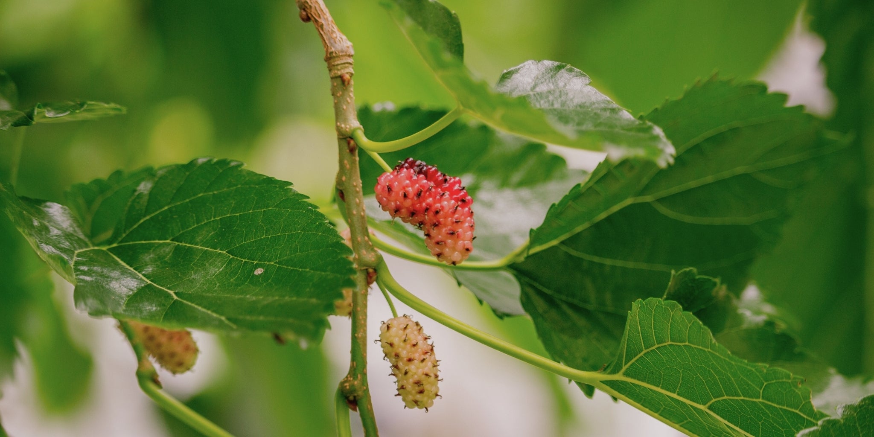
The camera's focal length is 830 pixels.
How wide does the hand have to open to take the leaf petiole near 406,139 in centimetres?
0.2 cm
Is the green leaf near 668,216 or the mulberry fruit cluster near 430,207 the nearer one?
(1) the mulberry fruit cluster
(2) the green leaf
(1) the mulberry fruit cluster
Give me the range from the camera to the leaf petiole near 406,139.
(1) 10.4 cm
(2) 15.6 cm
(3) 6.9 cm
(2) 15.6 cm
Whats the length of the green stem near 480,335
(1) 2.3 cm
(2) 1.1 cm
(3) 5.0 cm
(3) 5.0 cm
